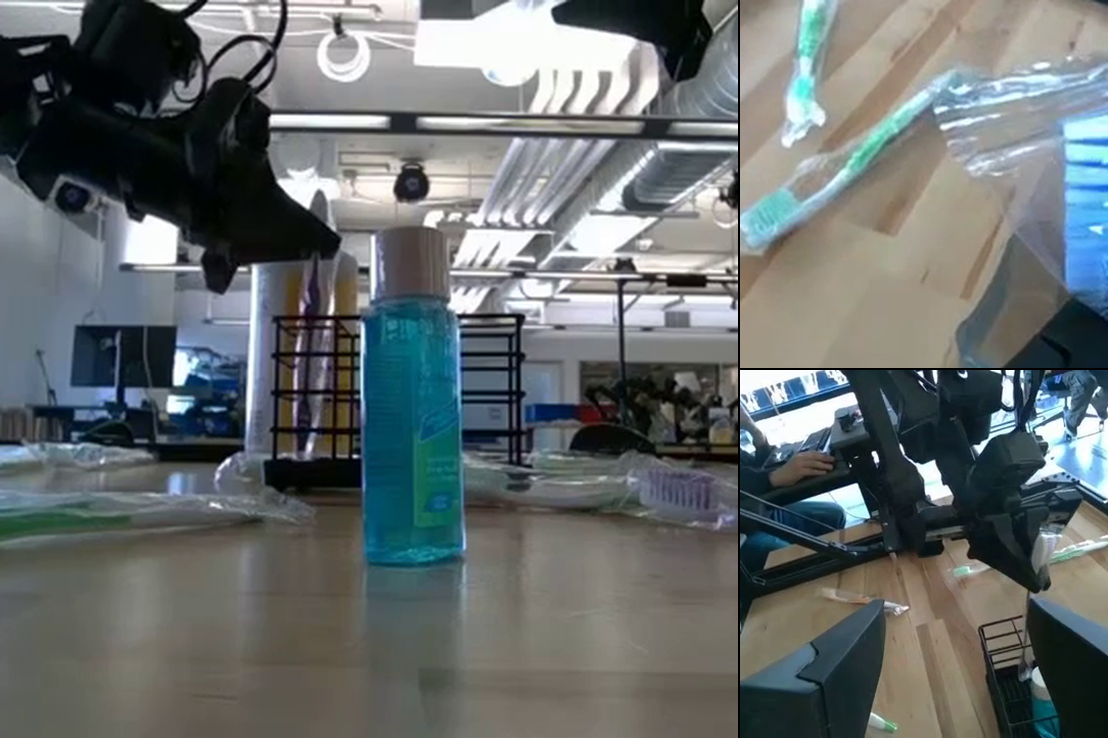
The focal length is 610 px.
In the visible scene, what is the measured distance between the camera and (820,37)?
0.432m

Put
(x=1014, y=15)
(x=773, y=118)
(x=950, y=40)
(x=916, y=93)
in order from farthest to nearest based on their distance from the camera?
(x=1014, y=15)
(x=950, y=40)
(x=916, y=93)
(x=773, y=118)

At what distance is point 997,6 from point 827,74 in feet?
0.557

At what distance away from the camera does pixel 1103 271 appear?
75 mm

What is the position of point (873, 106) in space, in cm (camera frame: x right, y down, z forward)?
(-2.8, -4.7, 39.4)

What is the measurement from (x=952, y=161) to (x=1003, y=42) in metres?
0.147

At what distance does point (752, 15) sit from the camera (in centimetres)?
44.8

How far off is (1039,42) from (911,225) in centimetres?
22.1

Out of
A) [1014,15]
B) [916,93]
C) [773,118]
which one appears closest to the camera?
[773,118]

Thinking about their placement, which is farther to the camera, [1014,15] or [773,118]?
[1014,15]

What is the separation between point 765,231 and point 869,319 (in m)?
0.062

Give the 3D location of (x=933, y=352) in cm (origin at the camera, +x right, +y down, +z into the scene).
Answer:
(0.5, 7.3, 27.3)

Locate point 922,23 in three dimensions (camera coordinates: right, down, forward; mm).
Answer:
(1, -119, 472)

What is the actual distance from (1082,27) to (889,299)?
31.7 cm

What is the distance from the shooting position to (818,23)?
44.2 cm

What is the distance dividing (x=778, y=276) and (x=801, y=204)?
0.038 meters

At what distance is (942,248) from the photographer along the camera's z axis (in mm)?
316

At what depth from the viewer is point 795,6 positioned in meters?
0.464

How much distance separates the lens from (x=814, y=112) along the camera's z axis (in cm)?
36.4

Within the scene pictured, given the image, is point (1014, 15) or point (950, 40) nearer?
point (950, 40)

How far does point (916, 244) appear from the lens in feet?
1.039

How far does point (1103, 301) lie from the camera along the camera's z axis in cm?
8.0
